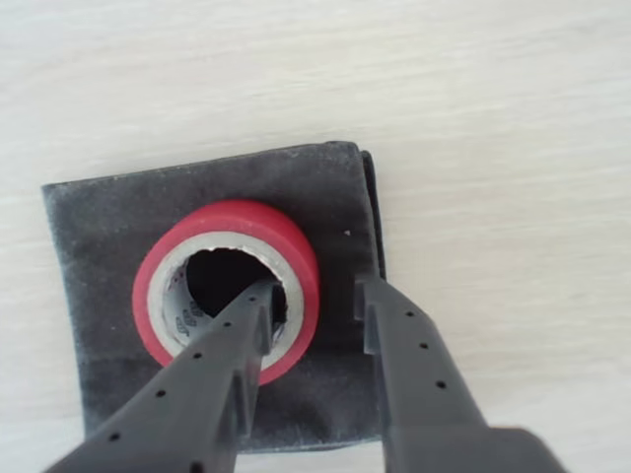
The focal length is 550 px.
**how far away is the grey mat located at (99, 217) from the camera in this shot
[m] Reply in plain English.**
Looks like 0.16 metres.

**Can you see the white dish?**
No.

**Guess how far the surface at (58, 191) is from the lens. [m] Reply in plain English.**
Looks like 0.16 metres.

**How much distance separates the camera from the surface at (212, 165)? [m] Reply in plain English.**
0.16 metres or so.

